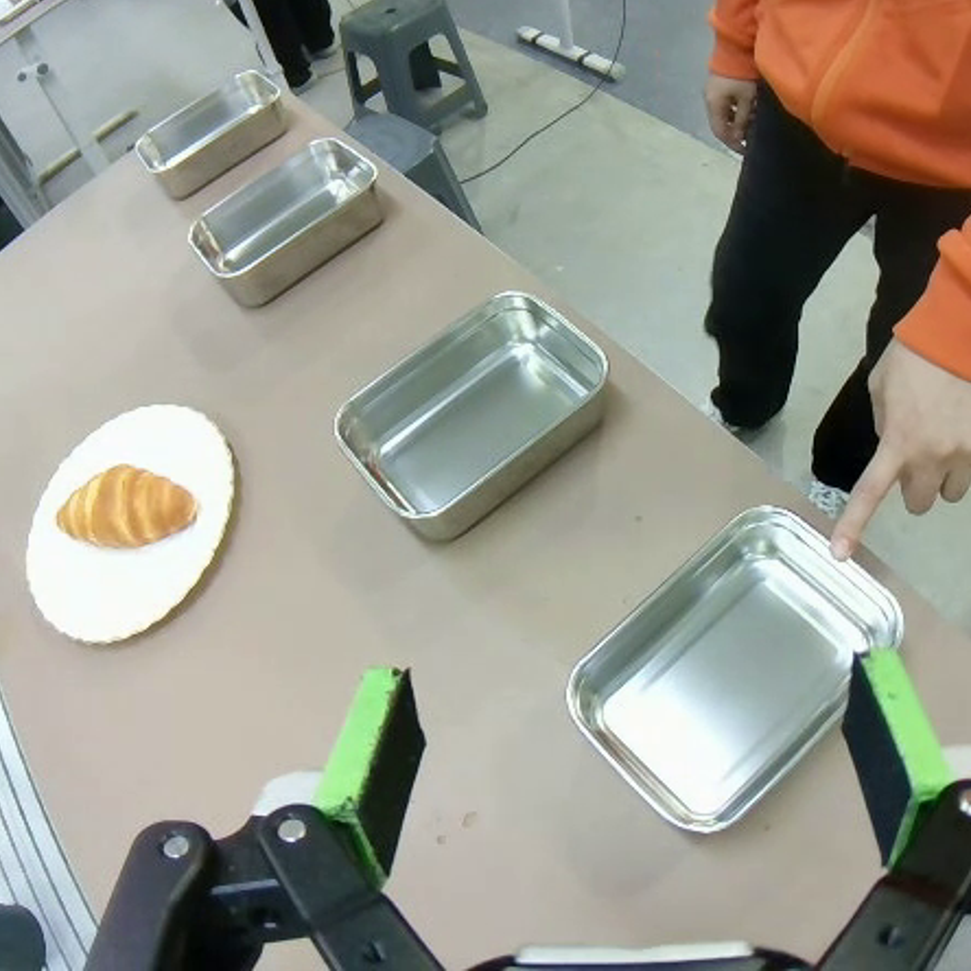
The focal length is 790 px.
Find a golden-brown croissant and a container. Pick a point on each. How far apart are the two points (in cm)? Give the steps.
Golden-brown croissant: at (125, 506), depth: about 55.2 cm
Container: at (718, 681), depth: about 47.5 cm
Offset in the image plane: about 45.9 cm
Depth offset = 55.2 - 47.5 = 7.7 cm
Total distance = sqrt(offset in the image plane^2 + depth offset^2) = sqrt(45.9^2 + 7.7^2) = 46.5 cm
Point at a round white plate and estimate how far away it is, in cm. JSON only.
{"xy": [101, 593], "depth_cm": 54.9}
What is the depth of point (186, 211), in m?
0.81
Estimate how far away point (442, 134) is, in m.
2.29
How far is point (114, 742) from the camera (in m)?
0.49
